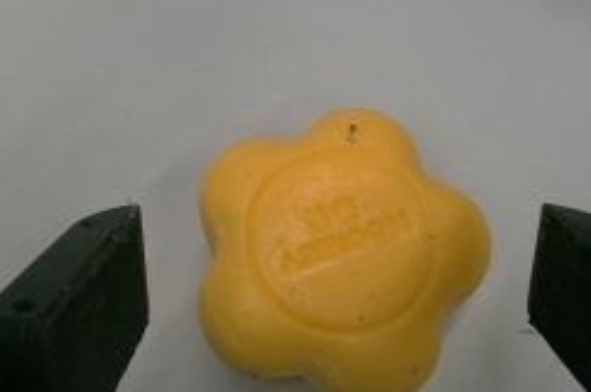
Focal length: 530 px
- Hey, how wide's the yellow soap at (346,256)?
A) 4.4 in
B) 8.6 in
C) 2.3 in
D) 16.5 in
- C
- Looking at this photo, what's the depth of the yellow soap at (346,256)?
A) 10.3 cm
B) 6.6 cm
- A
